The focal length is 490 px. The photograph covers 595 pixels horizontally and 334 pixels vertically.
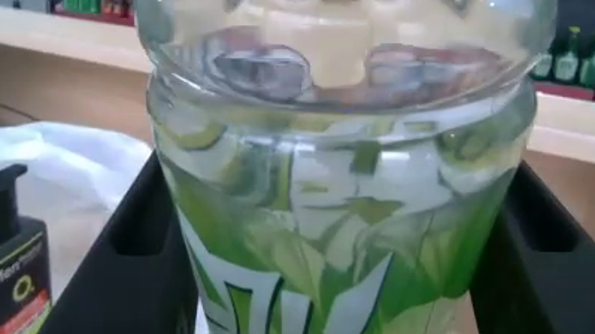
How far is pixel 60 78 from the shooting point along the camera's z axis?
71.2 cm

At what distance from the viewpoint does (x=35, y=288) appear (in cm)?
33.1

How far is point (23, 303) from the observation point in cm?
32.3

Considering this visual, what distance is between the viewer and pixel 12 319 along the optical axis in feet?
1.04

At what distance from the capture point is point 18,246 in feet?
1.01

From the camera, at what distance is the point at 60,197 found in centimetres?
41.5

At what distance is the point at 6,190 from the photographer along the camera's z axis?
0.30 metres

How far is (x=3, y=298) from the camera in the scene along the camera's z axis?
307 mm

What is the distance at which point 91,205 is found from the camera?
17.08 inches
